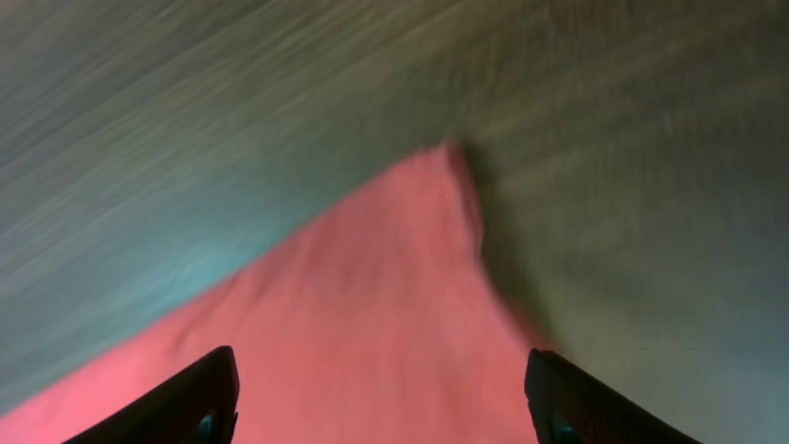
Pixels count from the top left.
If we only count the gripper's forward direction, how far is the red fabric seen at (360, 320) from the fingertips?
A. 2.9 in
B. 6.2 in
A. 2.9 in
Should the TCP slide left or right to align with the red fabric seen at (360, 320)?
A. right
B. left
B. left
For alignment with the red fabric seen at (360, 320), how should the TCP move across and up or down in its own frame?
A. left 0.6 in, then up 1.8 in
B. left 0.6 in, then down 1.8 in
B. left 0.6 in, then down 1.8 in
